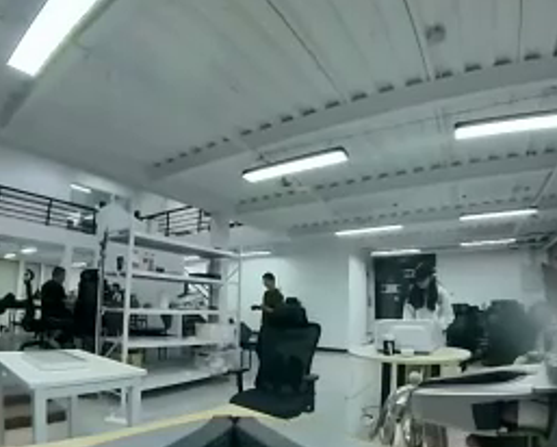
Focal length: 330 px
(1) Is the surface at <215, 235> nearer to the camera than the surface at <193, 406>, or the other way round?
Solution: The surface at <193, 406>.
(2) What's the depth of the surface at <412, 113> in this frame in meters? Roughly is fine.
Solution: 3.0 meters.
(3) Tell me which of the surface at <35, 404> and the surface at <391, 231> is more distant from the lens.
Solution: The surface at <391, 231>.
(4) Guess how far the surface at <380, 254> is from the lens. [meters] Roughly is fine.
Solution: 5.7 meters.
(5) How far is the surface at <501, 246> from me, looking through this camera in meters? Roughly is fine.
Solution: 5.0 meters.
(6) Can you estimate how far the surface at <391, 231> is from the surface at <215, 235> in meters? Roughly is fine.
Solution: 2.9 meters.
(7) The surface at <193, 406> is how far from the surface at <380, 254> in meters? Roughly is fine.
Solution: 4.0 meters.
